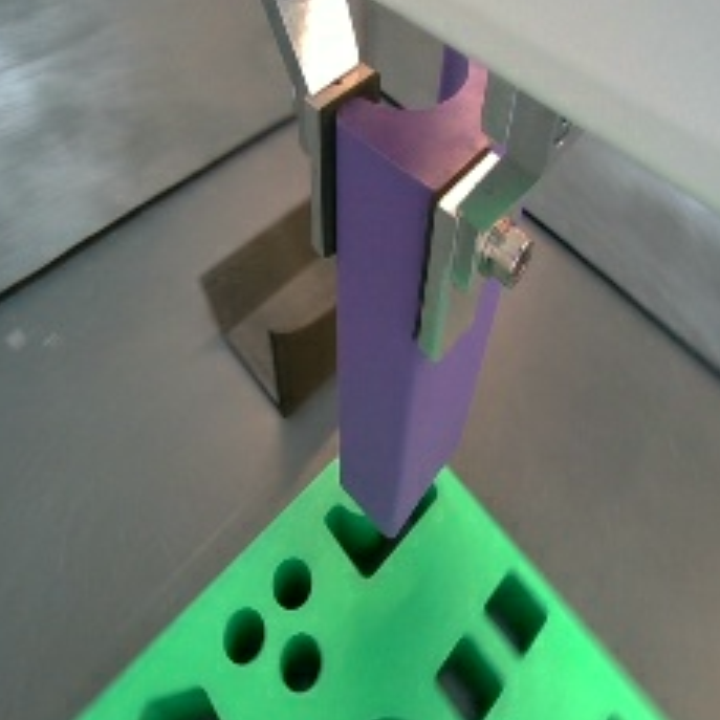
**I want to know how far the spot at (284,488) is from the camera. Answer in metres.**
0.348 m

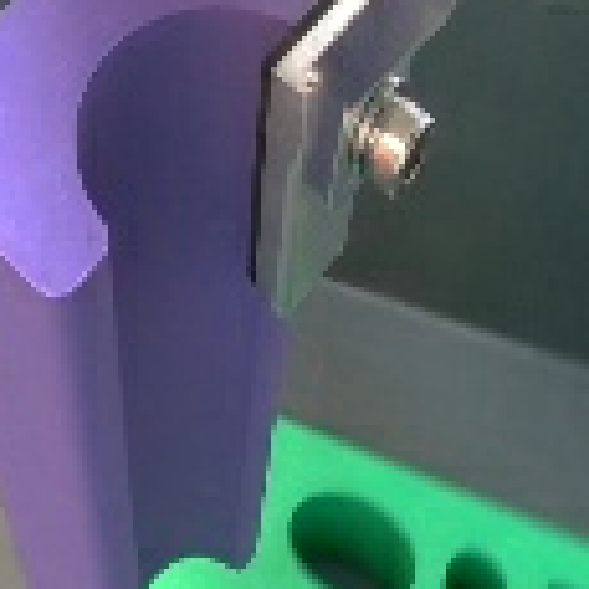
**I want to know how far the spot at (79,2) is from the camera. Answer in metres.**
0.114 m

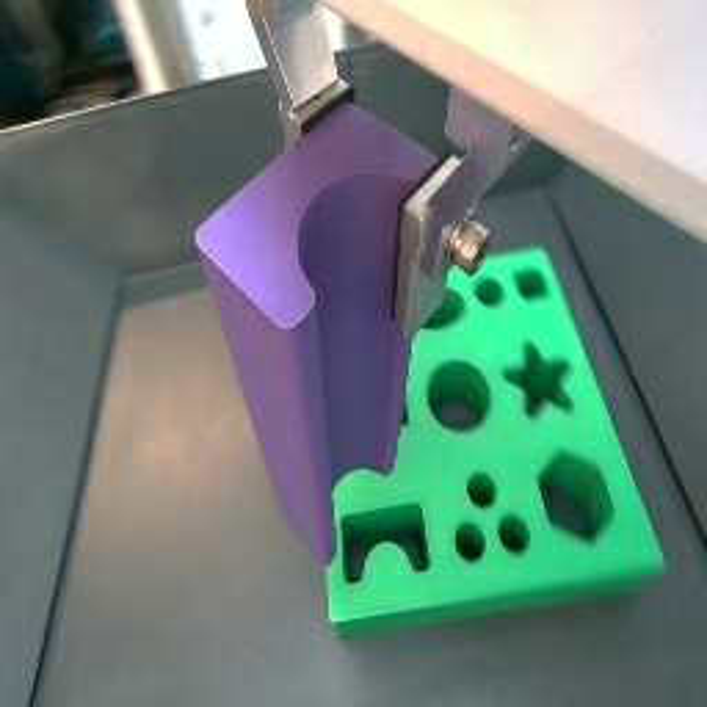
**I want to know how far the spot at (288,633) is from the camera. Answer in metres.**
0.342 m

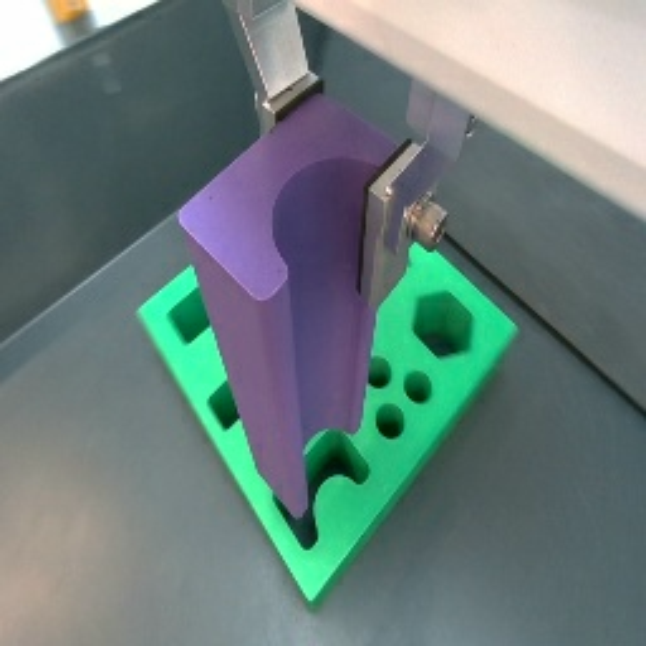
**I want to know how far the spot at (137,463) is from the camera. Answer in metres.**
0.334 m

